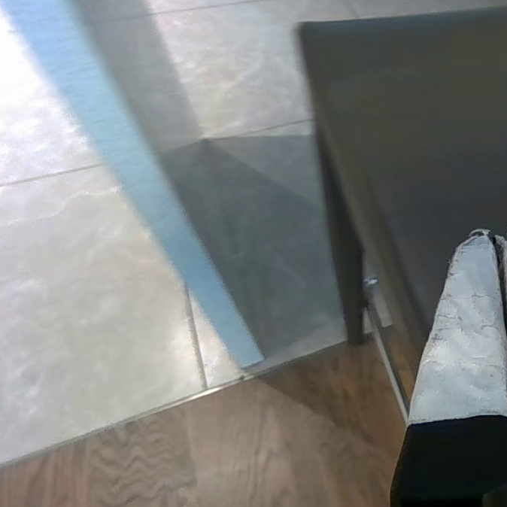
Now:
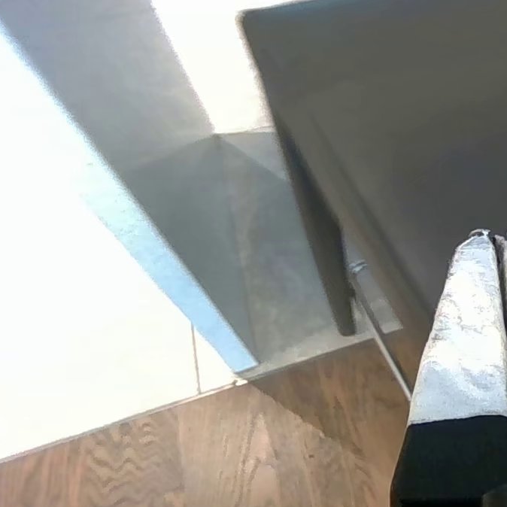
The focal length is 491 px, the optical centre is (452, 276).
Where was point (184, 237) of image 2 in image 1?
[202, 229]
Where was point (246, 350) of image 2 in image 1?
[254, 345]
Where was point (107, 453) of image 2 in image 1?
[115, 453]
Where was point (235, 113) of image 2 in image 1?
[225, 118]
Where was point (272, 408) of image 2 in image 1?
[281, 401]
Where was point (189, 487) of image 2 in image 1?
[202, 481]
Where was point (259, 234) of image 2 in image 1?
[256, 234]
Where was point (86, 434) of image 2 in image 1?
[91, 435]
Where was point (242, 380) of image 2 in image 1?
[249, 375]
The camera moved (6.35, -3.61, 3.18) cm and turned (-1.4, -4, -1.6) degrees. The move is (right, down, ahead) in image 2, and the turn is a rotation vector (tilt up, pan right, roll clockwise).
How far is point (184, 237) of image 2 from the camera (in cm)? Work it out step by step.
In image 1: (202, 229)
Lens distortion: small
Without the rotation = (202, 229) rotated by (1.4, 4, 1.6) degrees = (245, 212)
Disparity in x = 245 - 184 = 61 px
Pixels from centre = 245 - 452 = -207 px
Depth = (focal length * move right - pixels from centre * move ahead) / disparity = (491 * 6.35 - (-207) * 3.18) / 61 = (3117.85 - (-658.26)) / 61 = 3776.11 / 61 = 61.9 cm
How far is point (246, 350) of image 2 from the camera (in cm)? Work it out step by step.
In image 1: (254, 345)
Lens distortion: small
Without the rotation = (254, 345) rotated by (1.4, 4, 1.6) degrees = (292, 326)
Disparity in x = 292 - 246 = 46 px
Pixels from centre = 292 - 452 = -160 px
Depth = (focal length * move right - pixels from centre * move ahead) / disparity = (491 * 6.35 - (-160) * 3.18) / 46 = (3117.85 - (-508.8)) / 46 = 3626.65 / 46 = 78.8 cm
